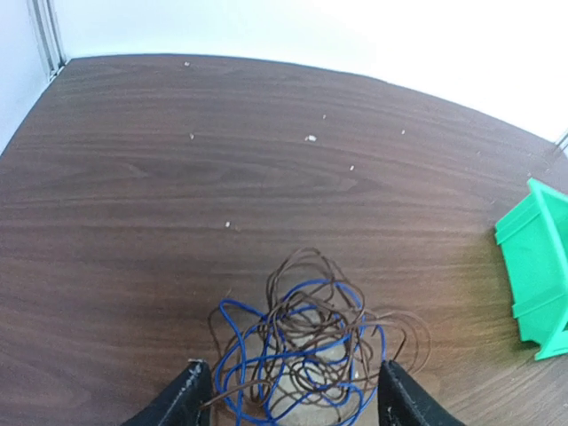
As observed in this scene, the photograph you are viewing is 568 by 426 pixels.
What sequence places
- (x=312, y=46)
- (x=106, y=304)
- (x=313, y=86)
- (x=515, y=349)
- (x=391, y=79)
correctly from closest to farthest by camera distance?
1. (x=106, y=304)
2. (x=515, y=349)
3. (x=313, y=86)
4. (x=312, y=46)
5. (x=391, y=79)

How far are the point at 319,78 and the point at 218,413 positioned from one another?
0.41 m

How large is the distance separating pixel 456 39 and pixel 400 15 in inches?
4.62

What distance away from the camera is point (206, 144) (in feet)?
0.92

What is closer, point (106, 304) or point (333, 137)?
point (106, 304)

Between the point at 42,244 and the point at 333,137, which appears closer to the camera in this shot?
the point at 42,244

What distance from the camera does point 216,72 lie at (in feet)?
1.17

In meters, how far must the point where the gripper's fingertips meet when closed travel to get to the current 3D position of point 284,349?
0.11

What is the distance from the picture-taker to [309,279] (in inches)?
8.92

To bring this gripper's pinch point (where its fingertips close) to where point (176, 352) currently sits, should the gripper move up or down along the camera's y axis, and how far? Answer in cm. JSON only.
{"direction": "down", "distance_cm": 3.5}

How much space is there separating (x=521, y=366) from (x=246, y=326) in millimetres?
274

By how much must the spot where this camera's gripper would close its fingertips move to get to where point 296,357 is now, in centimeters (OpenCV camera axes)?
(0.2, 4.1, 9.9)

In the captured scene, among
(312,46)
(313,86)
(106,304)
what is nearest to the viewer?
(106,304)

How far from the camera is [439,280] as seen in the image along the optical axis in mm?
251

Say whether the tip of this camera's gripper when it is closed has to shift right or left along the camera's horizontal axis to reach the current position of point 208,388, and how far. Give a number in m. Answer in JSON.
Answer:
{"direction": "left", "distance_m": 0.030}

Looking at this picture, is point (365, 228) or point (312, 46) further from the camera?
point (312, 46)

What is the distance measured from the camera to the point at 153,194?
0.24m

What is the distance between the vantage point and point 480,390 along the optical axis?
0.20 m

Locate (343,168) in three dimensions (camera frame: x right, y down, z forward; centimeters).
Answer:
(5.3, -5.5, 30.1)

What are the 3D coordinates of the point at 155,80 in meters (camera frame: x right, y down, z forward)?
(-0.174, -0.181, 0.326)

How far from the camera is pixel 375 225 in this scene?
0.27 meters

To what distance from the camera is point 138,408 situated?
149 mm

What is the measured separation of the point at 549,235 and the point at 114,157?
16.86 inches

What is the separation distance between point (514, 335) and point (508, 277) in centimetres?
6.8

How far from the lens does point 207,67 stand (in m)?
0.36

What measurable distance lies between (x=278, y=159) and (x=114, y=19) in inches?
14.01

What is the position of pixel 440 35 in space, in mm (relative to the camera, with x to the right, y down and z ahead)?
(250, -313, 391)
